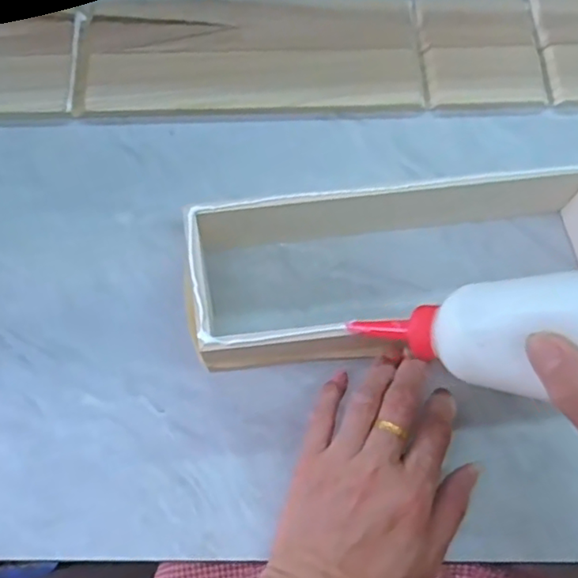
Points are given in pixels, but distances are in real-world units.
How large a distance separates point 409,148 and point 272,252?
5.46 inches

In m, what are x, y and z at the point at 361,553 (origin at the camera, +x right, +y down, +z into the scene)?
(0.039, 0.142, 0.325)

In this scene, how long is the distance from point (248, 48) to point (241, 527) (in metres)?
0.371

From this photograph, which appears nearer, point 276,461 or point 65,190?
point 276,461

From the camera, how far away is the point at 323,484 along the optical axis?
0.347m

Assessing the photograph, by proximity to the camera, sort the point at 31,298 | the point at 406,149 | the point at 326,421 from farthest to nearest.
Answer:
the point at 406,149 > the point at 31,298 > the point at 326,421

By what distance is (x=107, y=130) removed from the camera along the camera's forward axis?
1.547ft

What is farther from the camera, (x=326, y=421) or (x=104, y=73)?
(x=104, y=73)

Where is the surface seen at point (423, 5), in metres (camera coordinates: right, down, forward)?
(0.116, -0.244, 0.519)

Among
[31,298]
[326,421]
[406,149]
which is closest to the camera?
[326,421]

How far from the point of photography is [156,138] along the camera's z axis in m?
0.472

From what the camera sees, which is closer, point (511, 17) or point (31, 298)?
point (31, 298)

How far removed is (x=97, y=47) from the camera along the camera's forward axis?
1.624 ft

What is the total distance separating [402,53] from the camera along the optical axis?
503 mm

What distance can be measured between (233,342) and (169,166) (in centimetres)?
17.6

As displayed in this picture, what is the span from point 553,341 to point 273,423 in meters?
0.193

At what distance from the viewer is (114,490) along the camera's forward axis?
0.381 metres

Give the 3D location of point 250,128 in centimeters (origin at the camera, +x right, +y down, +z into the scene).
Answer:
(-3.1, -12.7, 47.8)

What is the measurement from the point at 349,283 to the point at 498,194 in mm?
127

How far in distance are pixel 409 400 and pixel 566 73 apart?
0.322m

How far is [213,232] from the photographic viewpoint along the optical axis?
0.440m

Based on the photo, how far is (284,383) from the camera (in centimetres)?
40.9

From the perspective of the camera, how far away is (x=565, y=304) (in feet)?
0.875
